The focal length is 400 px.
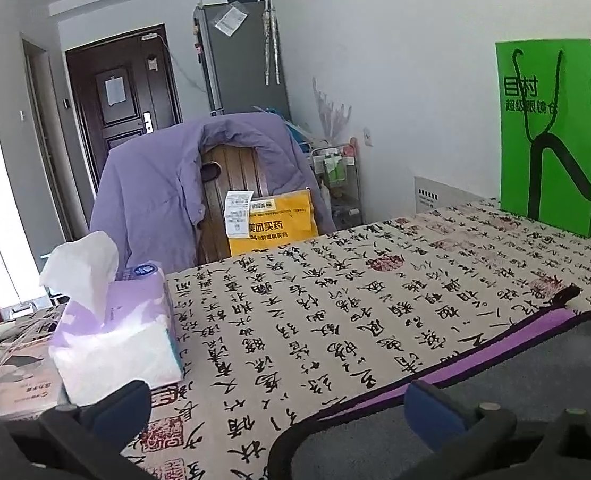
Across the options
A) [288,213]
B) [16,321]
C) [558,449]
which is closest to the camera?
[558,449]

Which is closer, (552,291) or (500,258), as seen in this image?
(552,291)

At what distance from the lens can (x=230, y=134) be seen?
881 mm

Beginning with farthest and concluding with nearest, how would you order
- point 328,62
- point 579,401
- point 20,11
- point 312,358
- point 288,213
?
point 20,11 → point 328,62 → point 288,213 → point 312,358 → point 579,401

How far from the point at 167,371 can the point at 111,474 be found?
249 mm

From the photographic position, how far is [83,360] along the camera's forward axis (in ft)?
0.863

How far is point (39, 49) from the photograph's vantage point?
291.7 cm

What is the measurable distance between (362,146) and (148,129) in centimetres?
317.1

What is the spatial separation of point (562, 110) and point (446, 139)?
3.023 ft

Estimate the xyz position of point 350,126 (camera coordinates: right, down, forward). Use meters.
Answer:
(0.294, -0.611, 2.061)

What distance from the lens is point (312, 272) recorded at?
46.3 centimetres

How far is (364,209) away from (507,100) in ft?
5.238

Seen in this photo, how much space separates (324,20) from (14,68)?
230.8 cm

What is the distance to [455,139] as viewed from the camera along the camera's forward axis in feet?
4.184

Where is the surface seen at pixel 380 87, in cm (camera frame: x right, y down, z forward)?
(37.9, -68.0, 165.3)

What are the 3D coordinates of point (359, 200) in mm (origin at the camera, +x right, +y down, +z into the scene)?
(346, -218, 2153)

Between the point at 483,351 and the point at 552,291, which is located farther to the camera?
the point at 552,291

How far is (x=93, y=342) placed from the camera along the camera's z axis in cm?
26.4

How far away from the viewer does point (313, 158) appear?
1.965 metres

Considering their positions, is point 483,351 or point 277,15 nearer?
point 483,351

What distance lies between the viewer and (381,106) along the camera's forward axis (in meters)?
1.698

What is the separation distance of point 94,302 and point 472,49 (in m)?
1.219

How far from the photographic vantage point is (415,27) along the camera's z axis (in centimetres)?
126.7
